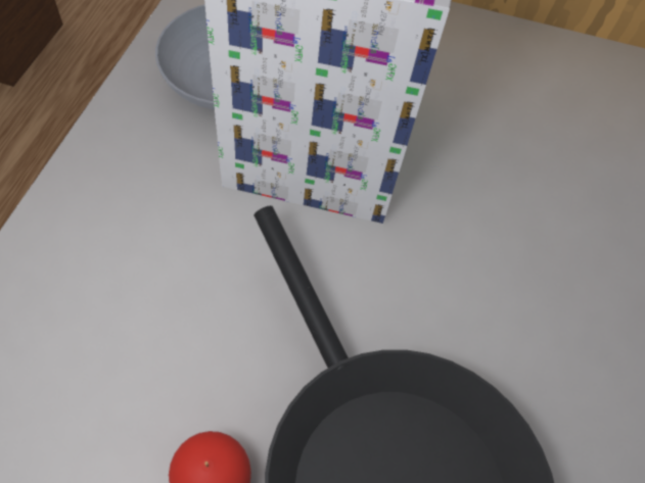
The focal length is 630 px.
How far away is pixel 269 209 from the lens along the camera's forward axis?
24.23 inches

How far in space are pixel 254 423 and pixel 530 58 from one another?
1.983 ft

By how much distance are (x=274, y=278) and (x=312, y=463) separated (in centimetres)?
19.2

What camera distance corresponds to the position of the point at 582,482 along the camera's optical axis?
1.907 ft

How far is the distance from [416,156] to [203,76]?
0.288 m

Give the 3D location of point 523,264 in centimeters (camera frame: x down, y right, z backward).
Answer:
(2.5, 21.5, -69.5)

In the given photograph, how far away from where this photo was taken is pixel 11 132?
6.267ft

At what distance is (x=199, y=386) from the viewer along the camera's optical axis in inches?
23.36

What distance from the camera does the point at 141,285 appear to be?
64.3 centimetres

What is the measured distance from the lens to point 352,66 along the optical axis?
0.526 metres

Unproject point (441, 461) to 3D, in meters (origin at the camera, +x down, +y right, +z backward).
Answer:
(0.198, 0.106, -0.575)

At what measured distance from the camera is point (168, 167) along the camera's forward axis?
0.723 metres

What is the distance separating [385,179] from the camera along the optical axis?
640 mm

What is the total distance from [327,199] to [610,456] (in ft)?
1.201

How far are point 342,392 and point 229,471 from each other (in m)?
0.135

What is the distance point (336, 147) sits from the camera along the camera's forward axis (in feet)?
2.018

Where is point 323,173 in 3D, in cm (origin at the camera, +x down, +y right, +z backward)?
(-7.1, 0.1, -65.3)

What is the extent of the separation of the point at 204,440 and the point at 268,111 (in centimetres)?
30.2
